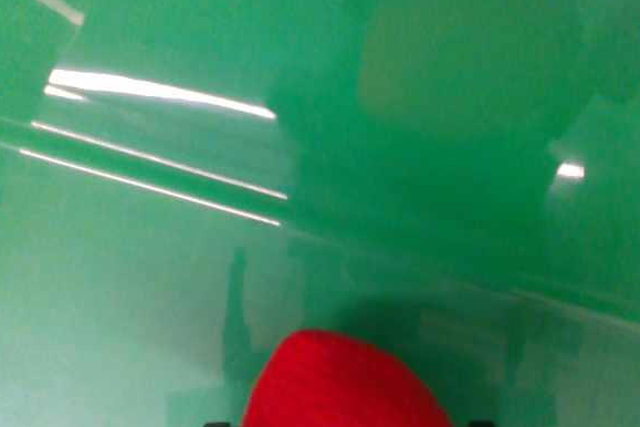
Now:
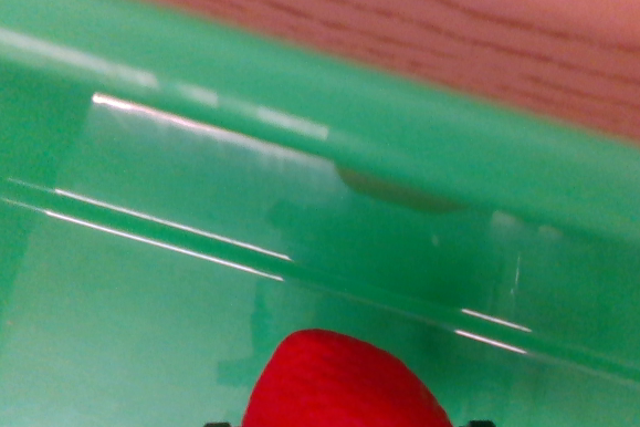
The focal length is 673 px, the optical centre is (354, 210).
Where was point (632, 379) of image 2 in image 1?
out of view
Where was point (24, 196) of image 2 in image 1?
out of view
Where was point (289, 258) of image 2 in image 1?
[291, 194]
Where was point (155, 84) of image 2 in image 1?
moved
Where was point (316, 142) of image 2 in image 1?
moved
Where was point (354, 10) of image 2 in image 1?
out of view
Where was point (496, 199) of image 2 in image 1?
moved
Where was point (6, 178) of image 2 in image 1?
out of view
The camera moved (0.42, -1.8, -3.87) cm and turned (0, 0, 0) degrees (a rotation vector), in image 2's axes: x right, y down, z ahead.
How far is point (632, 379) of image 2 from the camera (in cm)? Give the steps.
Same point in image 1: out of view, so can't triangulate
Depth ≈ 19.9 cm
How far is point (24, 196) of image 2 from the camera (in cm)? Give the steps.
Same point in image 1: out of view, so can't triangulate
Depth ≈ 20.3 cm
